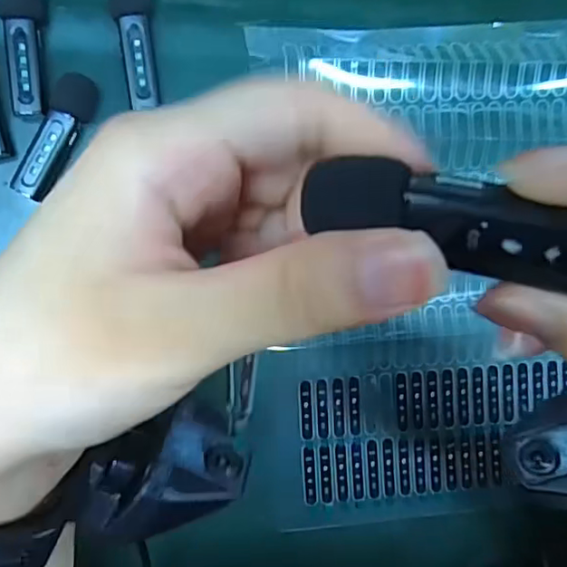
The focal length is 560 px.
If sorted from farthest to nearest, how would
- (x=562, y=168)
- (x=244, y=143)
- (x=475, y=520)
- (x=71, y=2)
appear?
(x=475, y=520)
(x=71, y=2)
(x=244, y=143)
(x=562, y=168)

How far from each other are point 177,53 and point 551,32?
7.79 inches

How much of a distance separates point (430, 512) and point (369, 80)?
0.772 ft

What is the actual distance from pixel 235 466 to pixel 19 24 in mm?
232

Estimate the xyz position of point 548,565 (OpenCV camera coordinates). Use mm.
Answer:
(136, 147, 296)

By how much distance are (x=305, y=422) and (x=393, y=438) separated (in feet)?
0.167

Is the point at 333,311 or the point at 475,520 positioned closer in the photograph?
the point at 333,311

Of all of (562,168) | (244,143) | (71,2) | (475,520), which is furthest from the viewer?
(475,520)

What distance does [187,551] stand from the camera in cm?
28.5

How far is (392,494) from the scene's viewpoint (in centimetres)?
31.5

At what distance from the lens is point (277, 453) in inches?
11.99

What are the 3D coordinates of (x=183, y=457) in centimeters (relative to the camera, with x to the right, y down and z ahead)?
(-2.8, 4.8, 15.1)

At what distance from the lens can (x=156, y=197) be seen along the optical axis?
0.345 ft

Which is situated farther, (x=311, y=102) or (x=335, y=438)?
(x=335, y=438)

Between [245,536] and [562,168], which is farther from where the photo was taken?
[245,536]

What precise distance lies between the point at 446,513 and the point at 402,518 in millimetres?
24

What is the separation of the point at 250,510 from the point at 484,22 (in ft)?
0.956

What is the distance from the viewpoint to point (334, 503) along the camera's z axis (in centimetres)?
30.9

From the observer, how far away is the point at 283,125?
0.115 m

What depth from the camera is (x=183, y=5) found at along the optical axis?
28.5 centimetres

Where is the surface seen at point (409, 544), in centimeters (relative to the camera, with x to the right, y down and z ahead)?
(6.9, 14.6, 31.1)

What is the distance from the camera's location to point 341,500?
310mm

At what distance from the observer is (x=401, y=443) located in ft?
1.033
